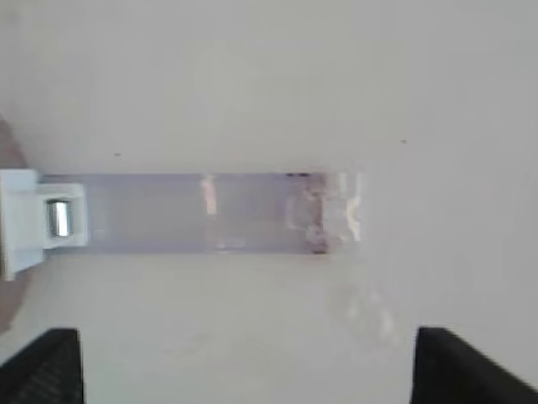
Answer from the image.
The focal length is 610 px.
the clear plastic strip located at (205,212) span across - 1.3 inches
